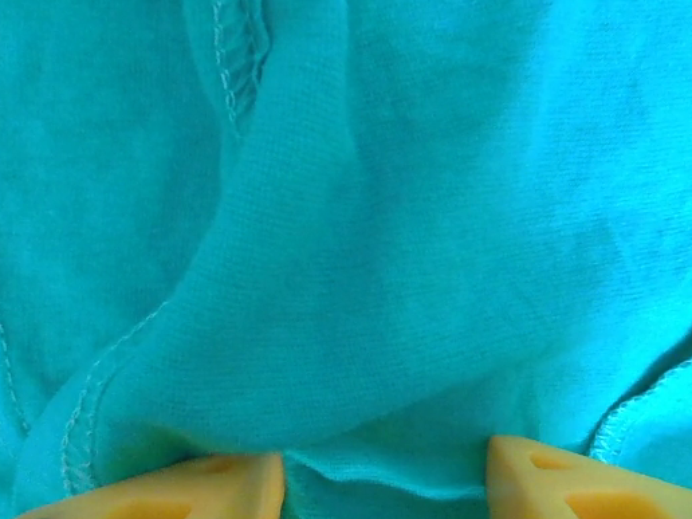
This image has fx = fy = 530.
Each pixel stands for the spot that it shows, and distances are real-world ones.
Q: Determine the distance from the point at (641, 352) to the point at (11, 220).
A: 97 mm
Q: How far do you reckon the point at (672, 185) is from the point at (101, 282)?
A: 88 mm
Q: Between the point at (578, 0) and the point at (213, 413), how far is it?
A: 76 mm
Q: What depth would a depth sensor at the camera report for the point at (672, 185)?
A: 81 mm
